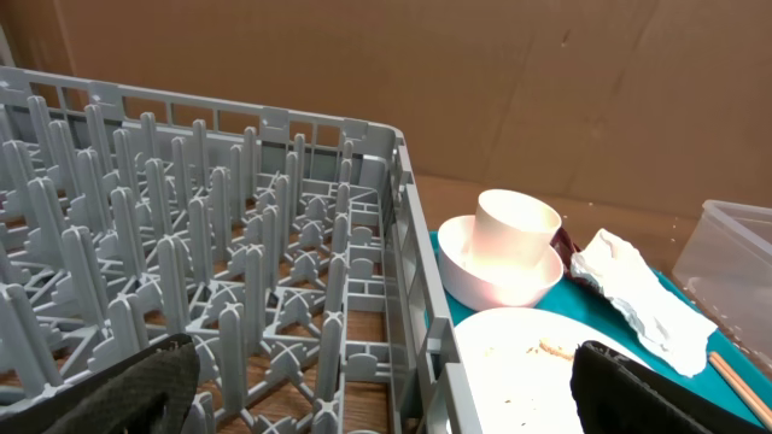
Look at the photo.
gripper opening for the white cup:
2.5 in
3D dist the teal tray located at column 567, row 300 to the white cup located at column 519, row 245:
4.4 in
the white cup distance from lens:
13.1 in
